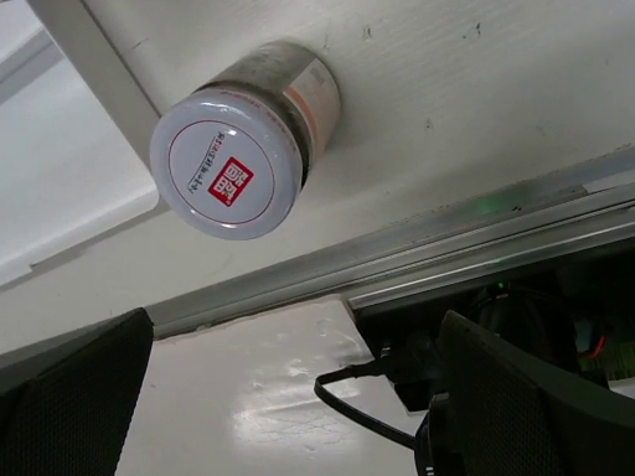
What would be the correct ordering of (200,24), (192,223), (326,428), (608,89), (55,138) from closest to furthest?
(192,223)
(608,89)
(200,24)
(55,138)
(326,428)

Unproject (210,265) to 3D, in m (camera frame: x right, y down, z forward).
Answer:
(-0.077, 0.020, 0.348)

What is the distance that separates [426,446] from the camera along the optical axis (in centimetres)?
22.0

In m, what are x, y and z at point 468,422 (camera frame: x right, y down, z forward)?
(0.038, 0.047, 0.120)

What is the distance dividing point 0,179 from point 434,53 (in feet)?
0.988

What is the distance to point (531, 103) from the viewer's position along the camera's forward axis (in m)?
0.241

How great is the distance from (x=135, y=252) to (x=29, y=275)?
0.381 feet

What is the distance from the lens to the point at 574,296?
0.286 meters

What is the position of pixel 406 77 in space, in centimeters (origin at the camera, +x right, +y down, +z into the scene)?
(4.5, -8.0, 24.8)

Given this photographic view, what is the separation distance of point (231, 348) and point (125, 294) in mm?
95

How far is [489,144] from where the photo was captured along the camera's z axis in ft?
0.843

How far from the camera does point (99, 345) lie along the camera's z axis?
0.114 metres

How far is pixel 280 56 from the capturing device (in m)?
0.230

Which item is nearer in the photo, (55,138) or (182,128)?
(182,128)

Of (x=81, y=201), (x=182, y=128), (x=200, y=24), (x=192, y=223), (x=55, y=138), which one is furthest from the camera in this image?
(x=81, y=201)

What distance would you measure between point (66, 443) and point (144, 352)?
0.152 feet

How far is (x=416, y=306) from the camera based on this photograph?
32.1 centimetres

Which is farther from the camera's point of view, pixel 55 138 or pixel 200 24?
pixel 55 138

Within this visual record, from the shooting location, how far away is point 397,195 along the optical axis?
0.285 meters

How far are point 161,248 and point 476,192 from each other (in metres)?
0.217

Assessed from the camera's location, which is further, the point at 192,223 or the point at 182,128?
the point at 192,223

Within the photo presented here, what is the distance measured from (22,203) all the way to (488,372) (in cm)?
35.3

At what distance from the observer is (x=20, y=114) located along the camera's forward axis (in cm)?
30.7
